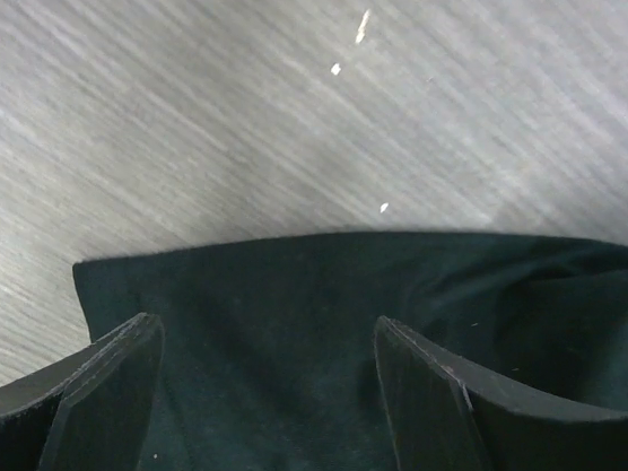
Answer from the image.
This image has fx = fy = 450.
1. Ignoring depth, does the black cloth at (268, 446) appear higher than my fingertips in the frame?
no
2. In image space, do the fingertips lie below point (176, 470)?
no
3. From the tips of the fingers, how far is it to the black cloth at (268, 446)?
2.8 inches
